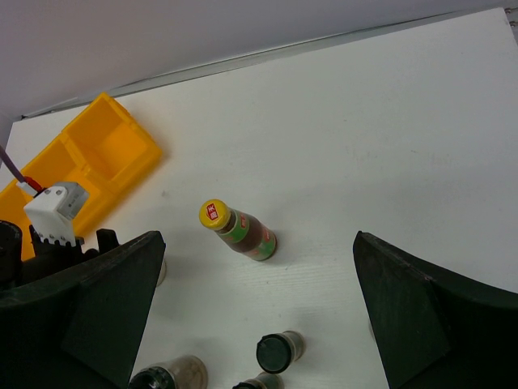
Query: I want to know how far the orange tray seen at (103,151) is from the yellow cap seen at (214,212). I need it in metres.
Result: roughly 0.456m
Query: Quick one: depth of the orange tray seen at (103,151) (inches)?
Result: The depth is 26.8in.
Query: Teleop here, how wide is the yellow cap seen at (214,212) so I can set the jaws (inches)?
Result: My estimate is 1.3in.
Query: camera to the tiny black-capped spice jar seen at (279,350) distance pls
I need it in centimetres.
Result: Estimated at 35.4cm.
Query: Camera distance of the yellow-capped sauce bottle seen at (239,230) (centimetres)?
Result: About 37.6cm.
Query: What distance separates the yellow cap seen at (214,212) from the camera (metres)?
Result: Approximately 0.343m.
